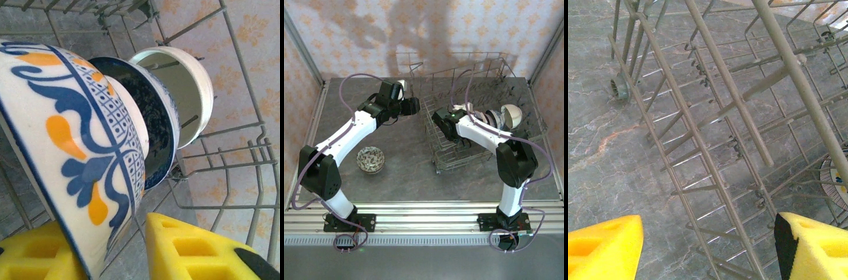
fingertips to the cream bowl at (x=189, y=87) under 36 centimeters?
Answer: yep
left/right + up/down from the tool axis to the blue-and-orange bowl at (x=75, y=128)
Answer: left 1.2 centimeters, up 4.7 centimeters
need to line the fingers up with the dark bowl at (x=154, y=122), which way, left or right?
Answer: right
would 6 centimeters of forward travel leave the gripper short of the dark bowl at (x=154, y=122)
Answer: yep
